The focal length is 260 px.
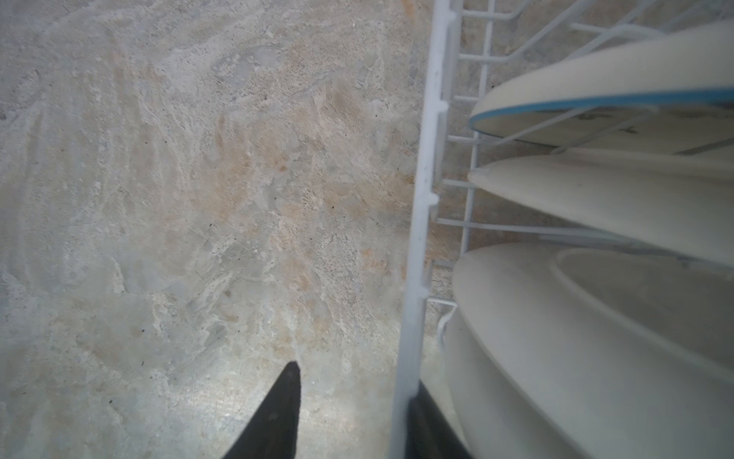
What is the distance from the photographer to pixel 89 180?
0.19 meters

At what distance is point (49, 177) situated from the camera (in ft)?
0.61

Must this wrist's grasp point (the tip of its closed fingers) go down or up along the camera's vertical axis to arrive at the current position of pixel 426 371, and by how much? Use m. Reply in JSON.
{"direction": "down", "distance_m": 0.046}

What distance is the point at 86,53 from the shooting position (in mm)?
188

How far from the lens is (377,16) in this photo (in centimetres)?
18.9

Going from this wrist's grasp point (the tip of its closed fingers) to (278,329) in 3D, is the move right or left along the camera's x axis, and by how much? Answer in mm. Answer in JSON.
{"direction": "left", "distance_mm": 49}

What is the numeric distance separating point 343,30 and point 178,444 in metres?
0.31

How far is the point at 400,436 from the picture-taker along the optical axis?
7.5 cm

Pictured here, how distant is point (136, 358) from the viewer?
187mm

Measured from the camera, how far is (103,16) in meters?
0.19

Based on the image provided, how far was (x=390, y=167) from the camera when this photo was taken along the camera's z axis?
0.617 feet

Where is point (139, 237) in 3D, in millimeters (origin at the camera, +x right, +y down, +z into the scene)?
(-150, 5, 187)

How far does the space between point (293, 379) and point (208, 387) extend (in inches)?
5.74

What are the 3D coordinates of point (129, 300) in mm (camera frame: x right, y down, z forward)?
(-158, 48, 187)

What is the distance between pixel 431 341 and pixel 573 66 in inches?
6.56

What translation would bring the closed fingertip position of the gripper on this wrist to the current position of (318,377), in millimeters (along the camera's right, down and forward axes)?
(-20, 50, 93)

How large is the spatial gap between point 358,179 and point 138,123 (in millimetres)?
164

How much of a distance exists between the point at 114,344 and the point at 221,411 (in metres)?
0.09

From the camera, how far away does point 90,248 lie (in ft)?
0.61

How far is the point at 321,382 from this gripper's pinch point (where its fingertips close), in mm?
109

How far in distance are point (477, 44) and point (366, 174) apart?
0.12m

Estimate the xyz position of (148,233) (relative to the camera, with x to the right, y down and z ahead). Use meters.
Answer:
(-0.144, 0.002, 0.187)
